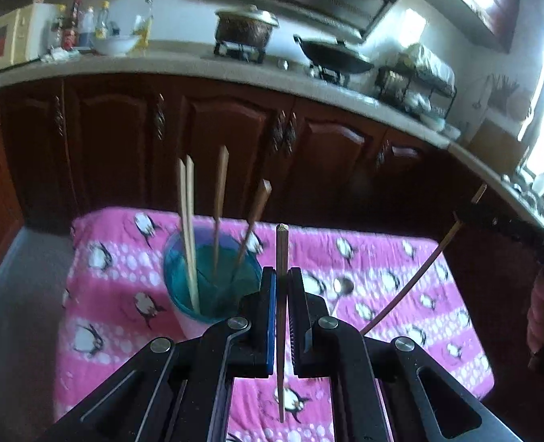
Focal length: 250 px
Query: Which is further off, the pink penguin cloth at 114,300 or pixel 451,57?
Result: pixel 451,57
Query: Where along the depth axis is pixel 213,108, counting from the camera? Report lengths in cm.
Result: 69.8 cm
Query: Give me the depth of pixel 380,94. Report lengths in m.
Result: 1.251 m
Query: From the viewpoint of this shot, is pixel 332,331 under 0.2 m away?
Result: yes
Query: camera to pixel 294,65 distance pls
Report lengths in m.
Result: 1.007 m
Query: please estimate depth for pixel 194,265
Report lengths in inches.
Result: 11.4 in
